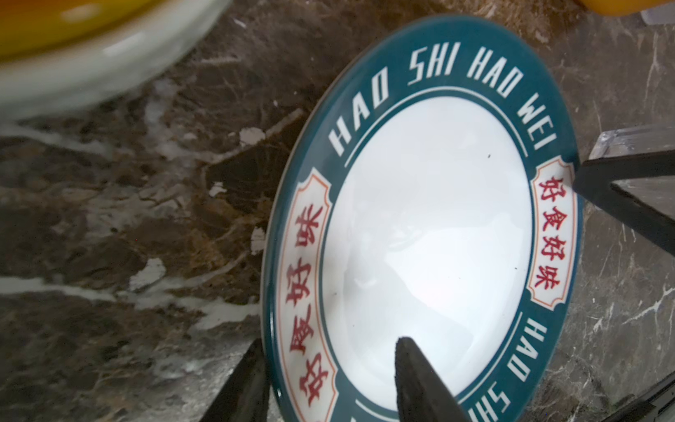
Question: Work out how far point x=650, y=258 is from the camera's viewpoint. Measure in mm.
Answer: 331

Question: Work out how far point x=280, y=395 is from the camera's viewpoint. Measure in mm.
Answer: 87

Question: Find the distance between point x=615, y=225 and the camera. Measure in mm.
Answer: 275

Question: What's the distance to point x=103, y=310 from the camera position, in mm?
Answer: 92

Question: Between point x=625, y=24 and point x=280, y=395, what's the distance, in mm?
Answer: 368

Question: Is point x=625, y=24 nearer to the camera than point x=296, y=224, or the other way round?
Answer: point x=296, y=224

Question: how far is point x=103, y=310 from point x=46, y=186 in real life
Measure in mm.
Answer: 40

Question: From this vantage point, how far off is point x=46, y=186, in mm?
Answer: 81

